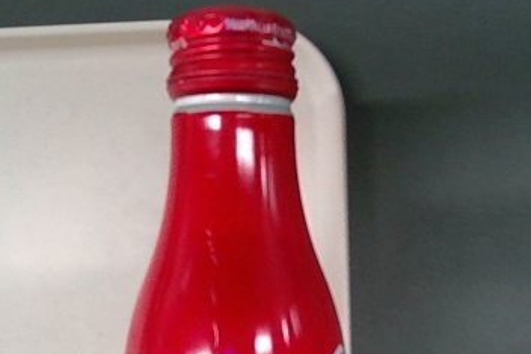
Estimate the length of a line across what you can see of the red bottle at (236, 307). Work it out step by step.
Physical size ≈ 4.2 cm
Edges: (138, 307), (332, 307)
Size in the image = 332 - 138 = 194 px
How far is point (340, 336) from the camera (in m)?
0.130
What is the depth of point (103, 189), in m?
0.217
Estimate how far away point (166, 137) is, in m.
0.215
